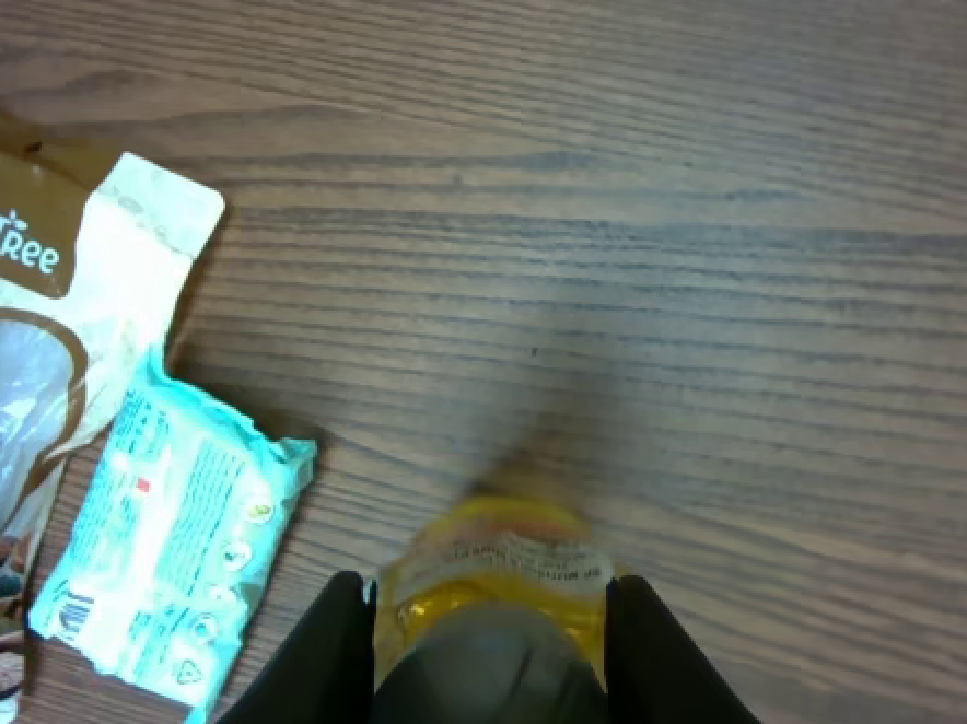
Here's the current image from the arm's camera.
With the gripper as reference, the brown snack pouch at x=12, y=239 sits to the left.
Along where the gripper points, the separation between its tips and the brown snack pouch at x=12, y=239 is 18.9 cm.
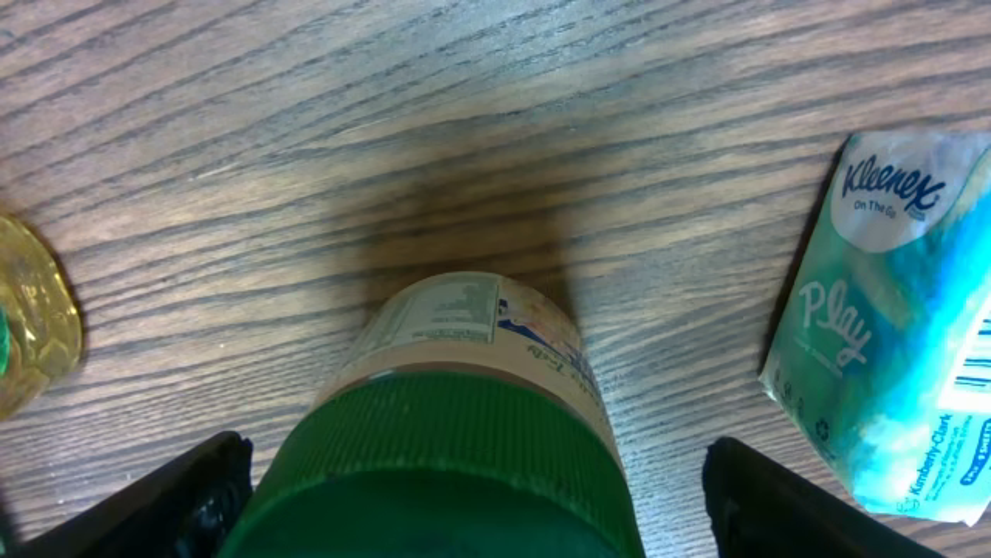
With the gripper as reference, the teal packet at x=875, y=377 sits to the right.
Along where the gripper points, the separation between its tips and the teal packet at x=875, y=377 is 1.4 cm.
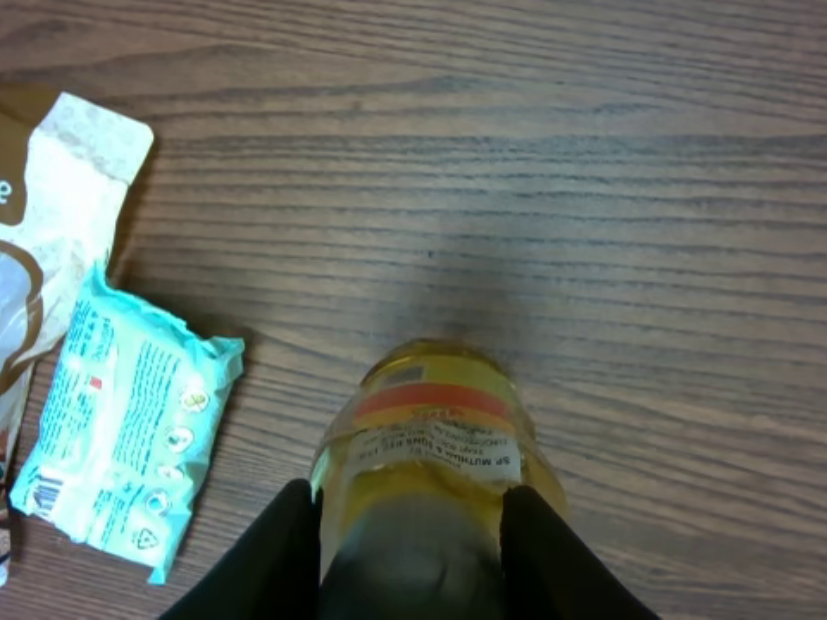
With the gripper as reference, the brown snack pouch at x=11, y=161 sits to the left.
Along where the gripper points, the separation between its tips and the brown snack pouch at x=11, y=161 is 16.7 cm.
